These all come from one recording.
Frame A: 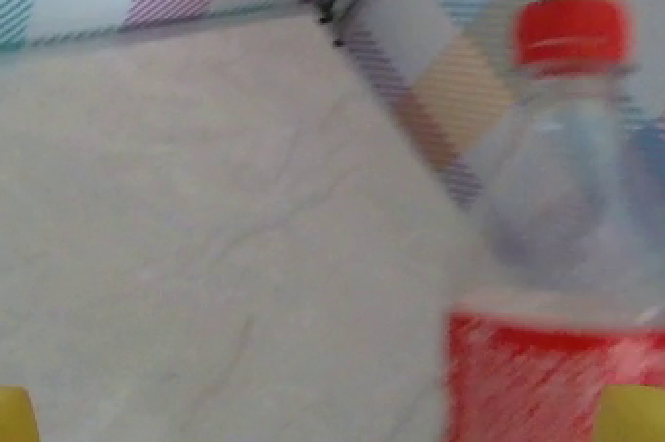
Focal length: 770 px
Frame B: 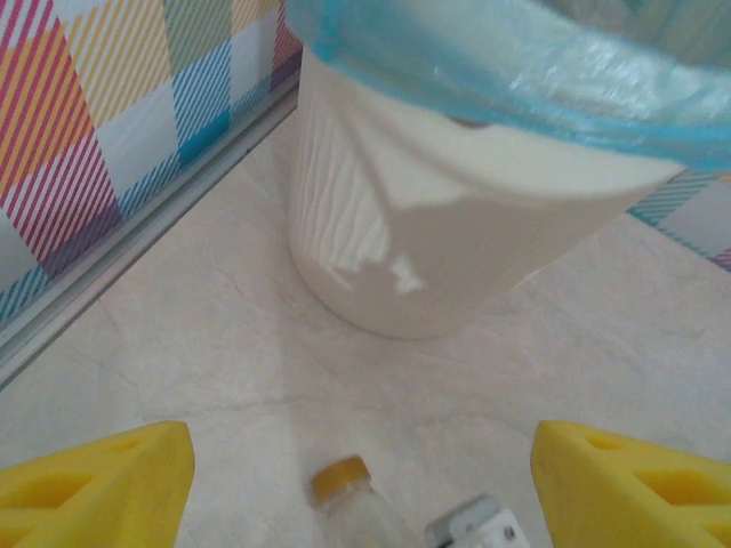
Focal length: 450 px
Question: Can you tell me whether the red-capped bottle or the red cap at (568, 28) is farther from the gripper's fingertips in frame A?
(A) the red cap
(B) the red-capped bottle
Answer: A

